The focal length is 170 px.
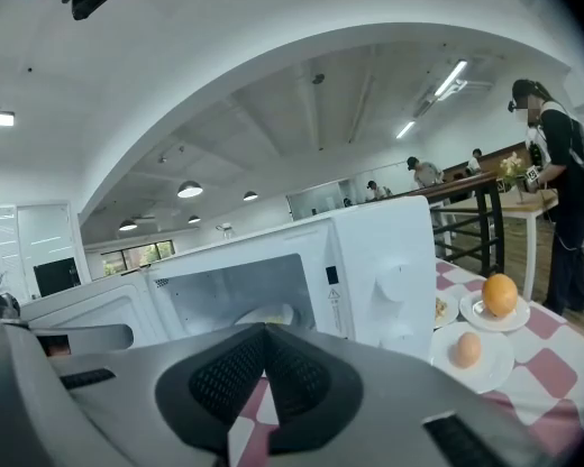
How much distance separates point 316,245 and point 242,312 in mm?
341

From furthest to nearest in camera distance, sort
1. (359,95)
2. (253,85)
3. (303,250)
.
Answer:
(359,95), (253,85), (303,250)

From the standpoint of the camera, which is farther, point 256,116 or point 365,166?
point 365,166

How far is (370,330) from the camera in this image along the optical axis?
161 mm

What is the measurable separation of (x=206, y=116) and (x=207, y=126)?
238mm

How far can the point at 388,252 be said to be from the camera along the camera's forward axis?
0.488 ft

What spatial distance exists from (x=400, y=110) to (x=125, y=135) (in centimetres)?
483.9

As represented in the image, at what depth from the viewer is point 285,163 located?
4.285 meters

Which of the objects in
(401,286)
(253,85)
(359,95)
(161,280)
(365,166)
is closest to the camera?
(401,286)

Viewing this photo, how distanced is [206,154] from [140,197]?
87.60 inches

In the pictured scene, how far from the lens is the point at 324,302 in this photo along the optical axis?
199 millimetres

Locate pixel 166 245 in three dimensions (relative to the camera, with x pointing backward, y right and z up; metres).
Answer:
(-4.616, -4.061, -0.388)

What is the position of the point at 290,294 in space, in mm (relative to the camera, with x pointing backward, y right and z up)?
(-466, -2, -173)

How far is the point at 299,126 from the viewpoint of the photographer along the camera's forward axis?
10.190 feet

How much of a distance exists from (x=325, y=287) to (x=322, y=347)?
129mm

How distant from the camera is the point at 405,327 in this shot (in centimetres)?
15.0

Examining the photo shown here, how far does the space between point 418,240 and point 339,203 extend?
4.475 m

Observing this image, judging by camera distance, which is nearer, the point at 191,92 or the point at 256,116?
the point at 191,92

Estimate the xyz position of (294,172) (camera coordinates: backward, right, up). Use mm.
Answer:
(-4310, 97, 1597)

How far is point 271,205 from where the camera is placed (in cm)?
455.7

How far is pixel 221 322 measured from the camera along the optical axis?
371mm

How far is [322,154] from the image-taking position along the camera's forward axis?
4158mm

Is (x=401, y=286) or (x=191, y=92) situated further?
(x=191, y=92)
